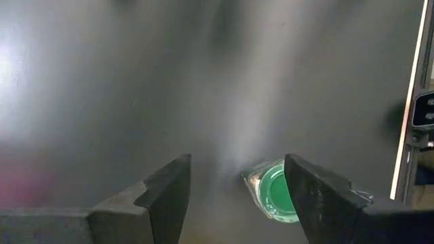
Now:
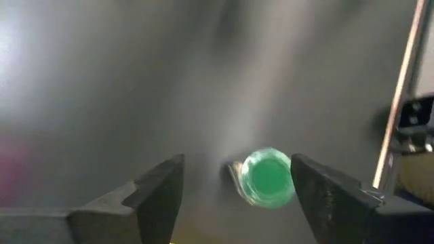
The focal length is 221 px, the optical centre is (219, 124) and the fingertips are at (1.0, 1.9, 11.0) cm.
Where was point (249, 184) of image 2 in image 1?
[267, 199]
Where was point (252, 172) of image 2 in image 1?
[269, 188]
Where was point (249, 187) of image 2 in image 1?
[267, 202]
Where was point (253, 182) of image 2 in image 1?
[271, 198]
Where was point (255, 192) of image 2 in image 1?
[274, 207]
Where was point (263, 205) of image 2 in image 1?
[282, 219]
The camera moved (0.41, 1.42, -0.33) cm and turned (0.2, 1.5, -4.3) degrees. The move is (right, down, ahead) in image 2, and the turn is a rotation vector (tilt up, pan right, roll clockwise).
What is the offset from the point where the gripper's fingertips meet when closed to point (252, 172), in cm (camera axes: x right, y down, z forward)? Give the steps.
Match in image 1: (269, 188)
Lens distortion: small
Corrected for the turn = (269, 188) rotated by (-0.2, -1.5, 4.3) degrees = (258, 192)
Disparity in y = 192 − 172 = 20 px
Pixels from centre = 192 − 124 = 68 px
Depth = (focal length × move down − pixels from centre × move ahead) ÷ disparity = (221 × 1.42 − 68 × (-0.33)) ÷ 20 = (313.82 − (-22.44)) ÷ 20 = 336.26 ÷ 20 = 16.8 cm
Right of the camera = (x − centre x) × depth ÷ focal length = (252 − 219) × 16.8 ÷ 221 = 2.5 cm
Down from the camera = (y − centre y) × depth ÷ focal length = (172 − 124) × 16.8 ÷ 221 = 3.6 cm
From the fingertips = (right, down, depth) − fingertips = (2.5, 3.6, 16.8) − (1.0, 1.9, 11.0) = (1.5, 1.7, 5.8) cm
If I closed now, would that point be between the fingertips? no
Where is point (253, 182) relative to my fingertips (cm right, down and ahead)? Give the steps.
Match in image 1: (271, 198)
Lens distortion: small
Corrected for the turn = (271, 198) rotated by (-0.2, -1.5, 4.3) degrees = (259, 202)
Disparity in y = 202 − 182 = 20 px
Pixels from centre = 202 − 124 = 78 px
Depth = (focal length × move down − pixels from centre × move ahead) ÷ disparity = (221 × 1.42 − 78 × (-0.33)) ÷ 20 = (313.82 − (-25.74)) ÷ 20 = 339.56 ÷ 20 = 17.0 cm
Right of the camera = (x − centre x) × depth ÷ focal length = (253 − 219) × 17.0 ÷ 221 = 2.6 cm
Down from the camera = (y − centre y) × depth ÷ focal length = (182 − 124) × 17.0 ÷ 221 = 4.5 cm
From the fingertips = (right, down, depth) − fingertips = (2.6, 4.5, 17.0) − (1.0, 1.9, 11.0) = (1.6, 2.6, 6.0) cm
If I closed now, would that point be between the fingertips? no
